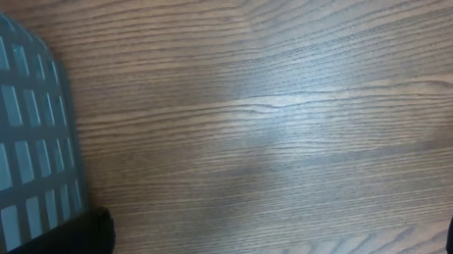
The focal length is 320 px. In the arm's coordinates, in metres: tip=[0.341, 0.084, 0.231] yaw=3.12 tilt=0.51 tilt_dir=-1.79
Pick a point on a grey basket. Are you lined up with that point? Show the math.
Grey basket: pixel (23, 176)
Where the gripper would land: (249, 155)
Gap right in the image ≈ -0.145 m
Gap up in the image ≈ -0.003 m
Image right, in the arm's axes = (cos(yaw), sin(yaw)) = (cos(3.12), sin(3.12)) = (-1.000, 0.022)
Image up, in the arm's axes = (-sin(yaw), cos(yaw)) = (-0.022, -1.000)
Move = gap right · image right + gap up · image up = -0.145 · (-1.000, 0.022) + (-0.003) · (-0.022, -1.000) = (0.145, 0.000) m
Goal = tip + move = (0.341, 0.084) + (0.145, 0.000) = (0.486, 0.084) m
Length of the move = √(0.145² + 0.000²) = 0.145 m
Lined up (within 0.02 m)? 0.145 ≥ 0.02, so no
